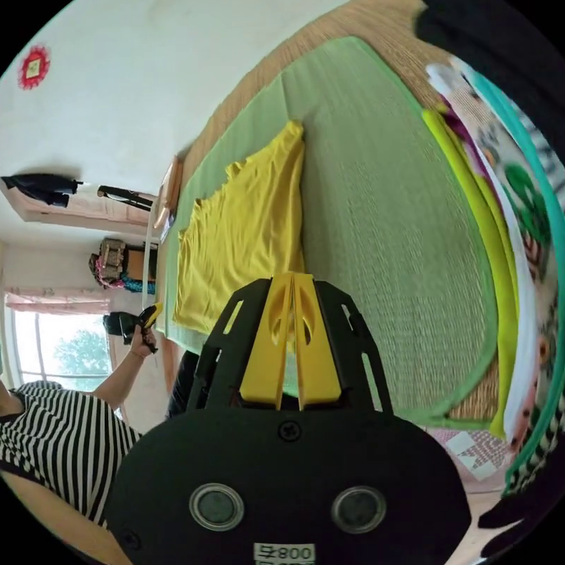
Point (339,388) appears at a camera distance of 62 mm.
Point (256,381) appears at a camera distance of 65 mm.
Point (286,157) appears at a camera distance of 212 mm.
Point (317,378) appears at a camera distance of 66 mm.
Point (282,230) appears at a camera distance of 217 mm.
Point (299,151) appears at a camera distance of 212 mm.
